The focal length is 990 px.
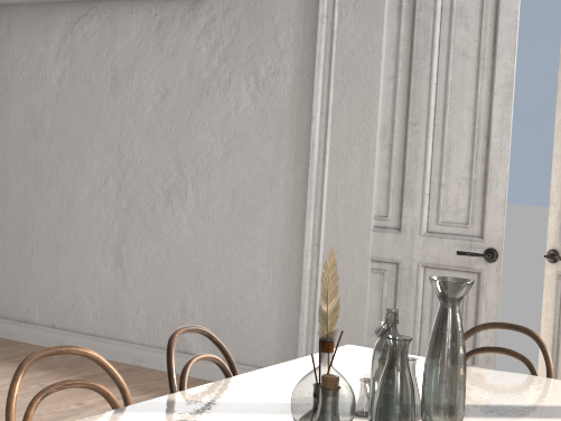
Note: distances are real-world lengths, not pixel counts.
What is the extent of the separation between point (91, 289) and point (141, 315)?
1.55ft

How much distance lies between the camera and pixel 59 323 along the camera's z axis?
278 inches

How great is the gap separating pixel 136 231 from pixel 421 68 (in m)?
2.28

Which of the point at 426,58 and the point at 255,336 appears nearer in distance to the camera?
the point at 426,58

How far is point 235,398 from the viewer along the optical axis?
273 centimetres

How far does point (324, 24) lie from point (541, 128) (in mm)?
41944

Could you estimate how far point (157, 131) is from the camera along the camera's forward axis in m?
6.60

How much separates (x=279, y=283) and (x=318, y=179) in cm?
70

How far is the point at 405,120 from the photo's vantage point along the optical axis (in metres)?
5.72

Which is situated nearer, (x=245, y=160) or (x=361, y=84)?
(x=361, y=84)

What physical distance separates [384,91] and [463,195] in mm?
773

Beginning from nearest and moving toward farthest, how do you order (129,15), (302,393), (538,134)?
(302,393)
(129,15)
(538,134)

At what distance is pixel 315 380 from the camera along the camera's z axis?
7.76 feet

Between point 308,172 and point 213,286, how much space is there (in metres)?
1.02

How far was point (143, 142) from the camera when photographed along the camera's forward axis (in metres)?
6.66

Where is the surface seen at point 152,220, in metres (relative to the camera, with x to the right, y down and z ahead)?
(-0.85, 0.06, 6.63)

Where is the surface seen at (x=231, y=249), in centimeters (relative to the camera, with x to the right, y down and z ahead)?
(-31, 24, 631)

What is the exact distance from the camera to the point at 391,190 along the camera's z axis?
5.76m

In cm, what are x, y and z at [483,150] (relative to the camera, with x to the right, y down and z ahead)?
(112, -33, 549)

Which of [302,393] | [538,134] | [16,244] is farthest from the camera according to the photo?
[538,134]

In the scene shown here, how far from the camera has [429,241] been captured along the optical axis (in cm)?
564

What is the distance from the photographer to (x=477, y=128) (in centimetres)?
550

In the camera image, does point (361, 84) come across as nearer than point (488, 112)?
No
